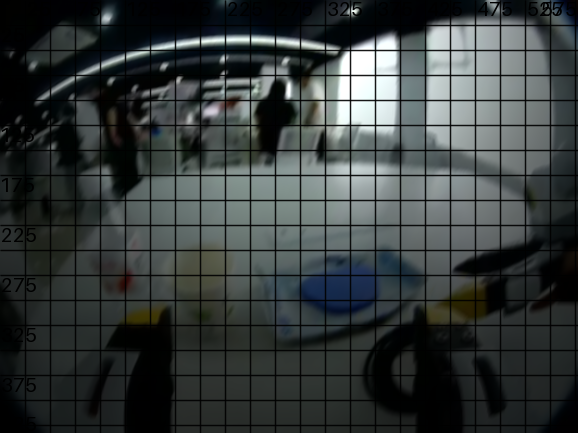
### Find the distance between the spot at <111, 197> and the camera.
Maybe 13.6 centimeters.

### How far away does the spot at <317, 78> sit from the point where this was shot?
Close to 452.6 centimeters.

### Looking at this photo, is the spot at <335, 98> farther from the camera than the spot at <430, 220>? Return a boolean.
True

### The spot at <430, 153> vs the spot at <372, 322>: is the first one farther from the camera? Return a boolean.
True

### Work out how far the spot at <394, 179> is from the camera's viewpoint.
About 80.5 centimeters.

